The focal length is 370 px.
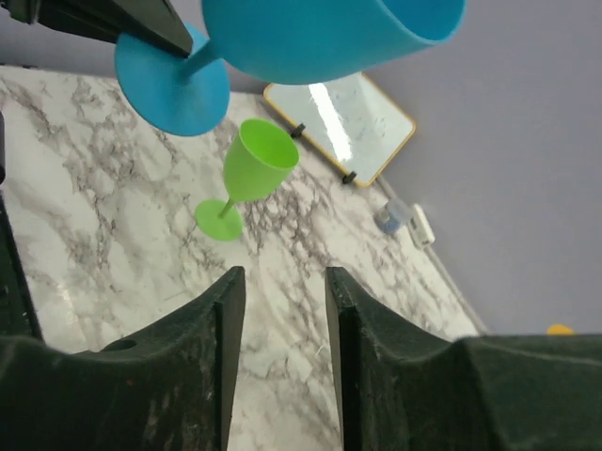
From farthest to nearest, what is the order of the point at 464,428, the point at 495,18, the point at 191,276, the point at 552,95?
the point at 495,18 > the point at 552,95 > the point at 191,276 > the point at 464,428

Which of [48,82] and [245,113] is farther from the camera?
[245,113]

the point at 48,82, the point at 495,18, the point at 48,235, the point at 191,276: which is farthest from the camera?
the point at 495,18

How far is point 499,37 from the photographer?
2.271ft

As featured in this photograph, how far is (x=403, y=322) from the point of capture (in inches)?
3.53

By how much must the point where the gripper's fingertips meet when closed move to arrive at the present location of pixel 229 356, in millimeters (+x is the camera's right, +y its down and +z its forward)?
(-15, 21, -38)

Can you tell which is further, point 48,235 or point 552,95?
point 552,95

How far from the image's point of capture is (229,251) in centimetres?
53.6

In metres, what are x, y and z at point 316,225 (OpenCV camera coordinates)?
(0.025, -0.002, 0.673)

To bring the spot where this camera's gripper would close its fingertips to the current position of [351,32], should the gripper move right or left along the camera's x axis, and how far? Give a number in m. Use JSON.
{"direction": "right", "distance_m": 0.022}

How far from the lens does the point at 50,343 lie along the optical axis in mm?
357

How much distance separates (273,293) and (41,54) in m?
0.508

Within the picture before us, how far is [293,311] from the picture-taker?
53.6 centimetres

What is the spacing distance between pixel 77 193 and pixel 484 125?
0.724 metres

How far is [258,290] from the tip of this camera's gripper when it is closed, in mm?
386

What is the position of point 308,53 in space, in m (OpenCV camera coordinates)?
(0.002, -0.060, 0.127)

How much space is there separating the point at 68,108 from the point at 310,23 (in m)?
0.537

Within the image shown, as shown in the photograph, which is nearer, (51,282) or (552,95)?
(51,282)

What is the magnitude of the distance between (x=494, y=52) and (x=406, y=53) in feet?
2.376

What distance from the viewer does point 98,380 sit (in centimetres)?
4.4

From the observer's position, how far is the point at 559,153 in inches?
25.83

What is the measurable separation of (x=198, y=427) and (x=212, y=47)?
0.176 metres

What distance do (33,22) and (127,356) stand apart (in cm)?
23.4

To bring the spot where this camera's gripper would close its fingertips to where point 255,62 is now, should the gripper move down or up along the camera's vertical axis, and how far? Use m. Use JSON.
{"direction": "up", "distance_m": 0.083}

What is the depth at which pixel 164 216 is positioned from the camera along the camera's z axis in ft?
1.668

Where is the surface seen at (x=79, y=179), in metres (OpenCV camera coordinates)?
(-0.286, -0.061, 0.471)

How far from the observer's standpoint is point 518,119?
69.3 cm
